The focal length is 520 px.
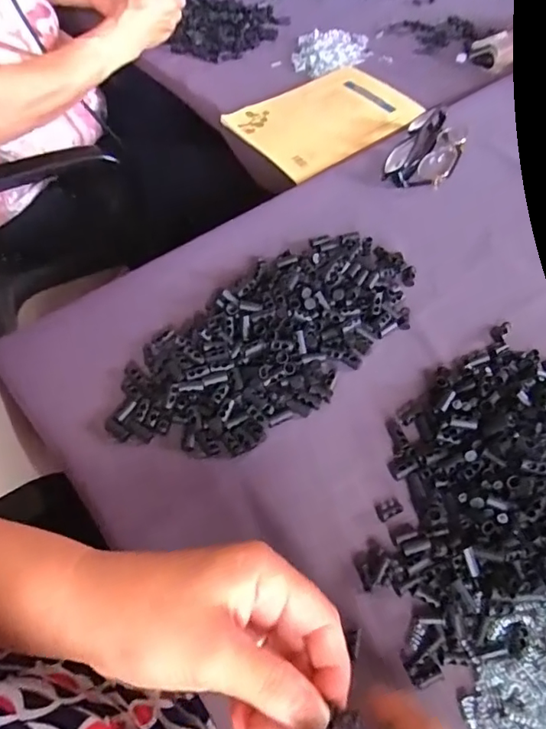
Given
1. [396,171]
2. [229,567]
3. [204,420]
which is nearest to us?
[229,567]

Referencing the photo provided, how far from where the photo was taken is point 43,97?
0.556 metres

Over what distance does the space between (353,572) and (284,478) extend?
74mm

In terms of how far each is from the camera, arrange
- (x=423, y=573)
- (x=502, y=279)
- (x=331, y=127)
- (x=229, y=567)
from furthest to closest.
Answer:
(x=331, y=127), (x=502, y=279), (x=423, y=573), (x=229, y=567)

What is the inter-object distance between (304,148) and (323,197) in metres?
0.101

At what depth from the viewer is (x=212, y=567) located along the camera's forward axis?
0.231 meters

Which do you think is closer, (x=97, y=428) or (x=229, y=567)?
(x=229, y=567)

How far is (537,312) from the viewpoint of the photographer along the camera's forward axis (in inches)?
17.55

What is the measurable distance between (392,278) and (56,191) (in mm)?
482

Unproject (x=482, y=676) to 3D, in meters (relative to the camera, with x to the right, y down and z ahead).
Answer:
(0.117, 0.174, 0.290)

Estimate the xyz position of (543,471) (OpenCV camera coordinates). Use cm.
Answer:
(17.2, 6.8, 32.9)

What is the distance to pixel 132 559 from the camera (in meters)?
0.233

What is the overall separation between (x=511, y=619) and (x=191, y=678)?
196 millimetres

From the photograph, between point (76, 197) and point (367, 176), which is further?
point (76, 197)

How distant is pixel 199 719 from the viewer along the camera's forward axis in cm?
30.9

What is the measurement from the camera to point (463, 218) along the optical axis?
51.4 centimetres

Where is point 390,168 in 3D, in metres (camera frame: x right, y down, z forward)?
(0.122, -0.204, 0.539)

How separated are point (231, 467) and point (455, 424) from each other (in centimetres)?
15.9

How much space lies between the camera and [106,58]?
61.4 cm

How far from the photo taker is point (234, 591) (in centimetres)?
22.9

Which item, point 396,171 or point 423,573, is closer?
point 423,573

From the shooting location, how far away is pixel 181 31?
2.410 feet

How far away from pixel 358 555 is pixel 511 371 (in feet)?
0.611
